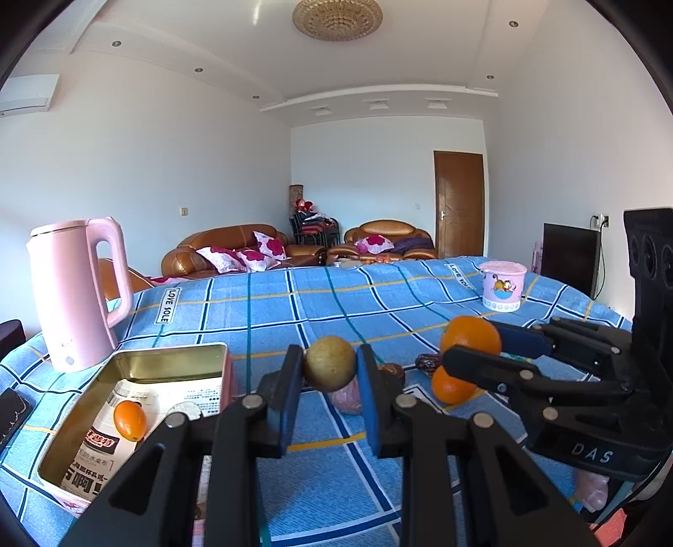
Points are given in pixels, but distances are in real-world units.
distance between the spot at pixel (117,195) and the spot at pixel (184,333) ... 7.5 ft
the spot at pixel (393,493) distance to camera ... 0.4 ft
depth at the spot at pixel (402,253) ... 11.4 ft
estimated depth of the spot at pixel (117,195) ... 5.3 ft
